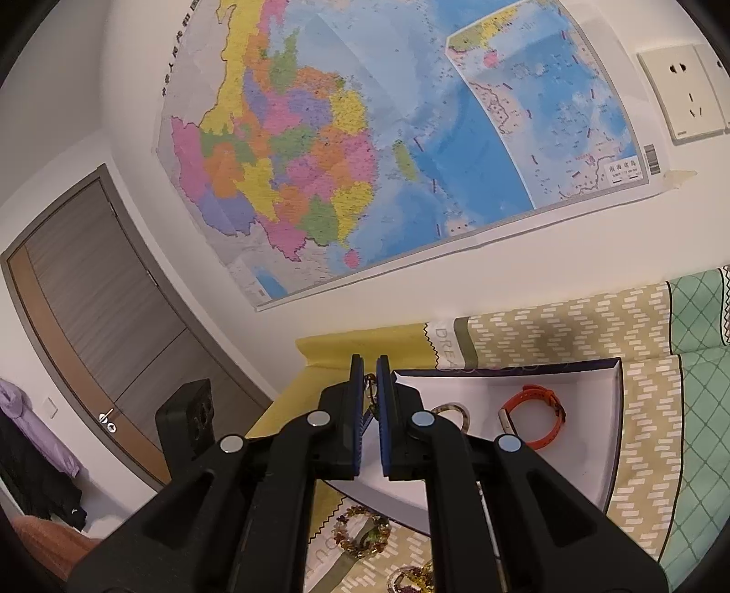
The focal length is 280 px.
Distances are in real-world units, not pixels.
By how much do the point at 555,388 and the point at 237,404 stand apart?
62.68 inches

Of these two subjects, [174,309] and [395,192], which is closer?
[395,192]

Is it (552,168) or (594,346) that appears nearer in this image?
(552,168)

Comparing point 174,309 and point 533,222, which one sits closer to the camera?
point 533,222

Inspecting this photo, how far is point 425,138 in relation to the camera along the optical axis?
0.256m

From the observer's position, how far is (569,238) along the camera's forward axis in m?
0.232

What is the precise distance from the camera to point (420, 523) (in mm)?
195

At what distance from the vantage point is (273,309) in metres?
0.742

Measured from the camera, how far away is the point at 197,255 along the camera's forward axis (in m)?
0.880

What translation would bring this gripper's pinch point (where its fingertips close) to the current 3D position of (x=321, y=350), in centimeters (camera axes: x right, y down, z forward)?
(-10.9, 9.8, 51.3)

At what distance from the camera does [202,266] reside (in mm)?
910

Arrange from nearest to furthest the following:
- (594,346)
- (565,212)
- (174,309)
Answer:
1. (565,212)
2. (594,346)
3. (174,309)

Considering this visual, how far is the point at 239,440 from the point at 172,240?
125.0 cm

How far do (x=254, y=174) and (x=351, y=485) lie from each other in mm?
499

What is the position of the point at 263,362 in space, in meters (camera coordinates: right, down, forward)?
(-0.493, 0.331, 1.238)

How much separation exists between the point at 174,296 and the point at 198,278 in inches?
15.40

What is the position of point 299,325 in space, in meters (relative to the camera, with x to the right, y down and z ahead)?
(-0.175, 0.084, 0.709)

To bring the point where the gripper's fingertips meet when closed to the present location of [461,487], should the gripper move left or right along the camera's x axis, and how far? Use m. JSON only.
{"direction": "right", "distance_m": 0.019}

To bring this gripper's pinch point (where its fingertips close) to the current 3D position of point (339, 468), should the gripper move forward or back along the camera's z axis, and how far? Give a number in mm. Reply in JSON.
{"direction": "back", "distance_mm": 67}

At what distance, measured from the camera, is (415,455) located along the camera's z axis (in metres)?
0.066

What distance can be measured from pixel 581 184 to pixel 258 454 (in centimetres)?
30.4

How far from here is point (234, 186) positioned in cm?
48.9

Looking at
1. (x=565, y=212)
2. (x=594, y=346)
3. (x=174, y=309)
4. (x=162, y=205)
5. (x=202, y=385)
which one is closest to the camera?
(x=202, y=385)

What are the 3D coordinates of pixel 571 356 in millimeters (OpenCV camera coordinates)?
(250, 77, 271)

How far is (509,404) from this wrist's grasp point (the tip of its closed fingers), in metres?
0.195

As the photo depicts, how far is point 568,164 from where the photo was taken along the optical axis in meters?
0.190

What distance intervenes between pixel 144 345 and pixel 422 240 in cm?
150.0
